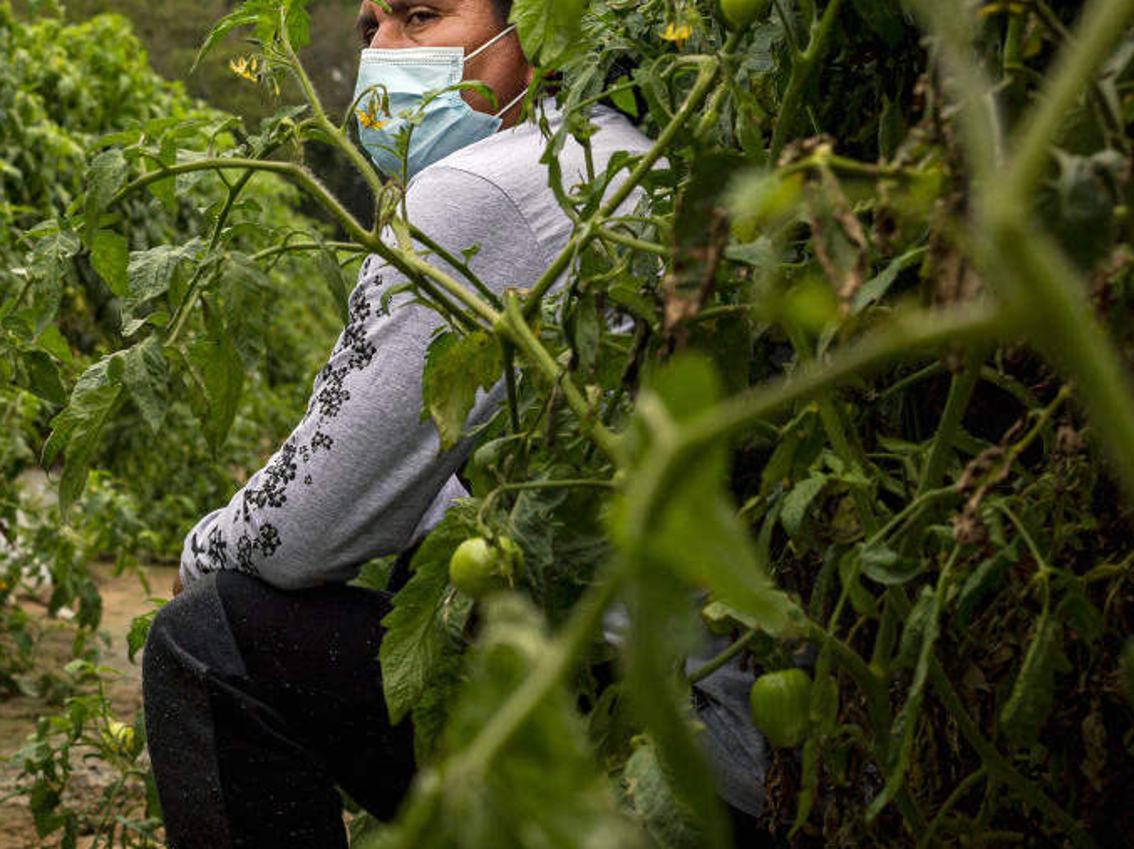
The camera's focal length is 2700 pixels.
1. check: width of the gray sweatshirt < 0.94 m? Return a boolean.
true
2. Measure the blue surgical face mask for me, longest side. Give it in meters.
0.18
